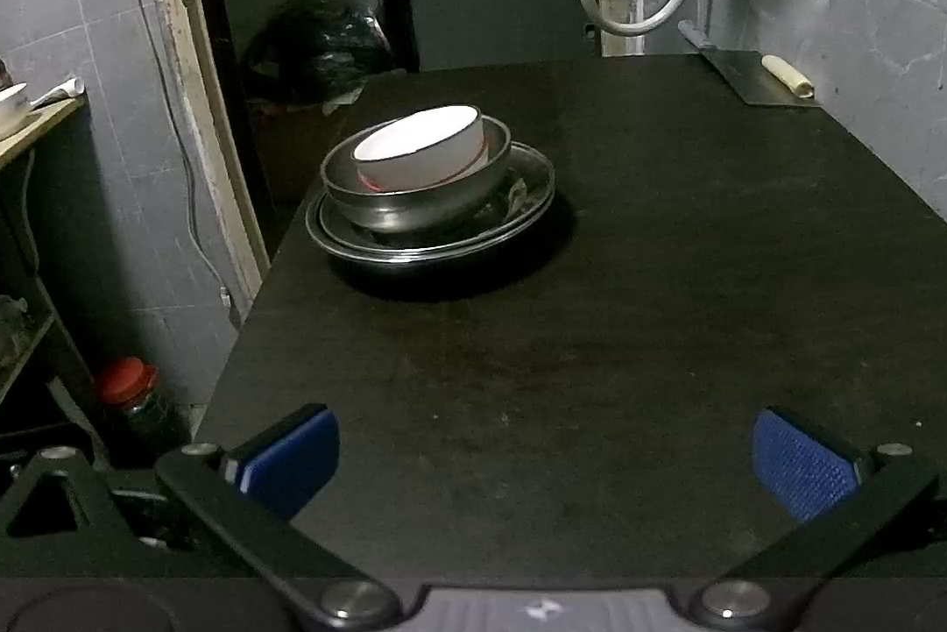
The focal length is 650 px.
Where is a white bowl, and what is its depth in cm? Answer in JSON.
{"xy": [423, 149], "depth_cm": 38.6}
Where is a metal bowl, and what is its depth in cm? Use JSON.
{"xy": [389, 212], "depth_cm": 38.1}
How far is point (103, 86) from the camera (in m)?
0.929
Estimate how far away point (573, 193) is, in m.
0.482
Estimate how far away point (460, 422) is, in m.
0.298
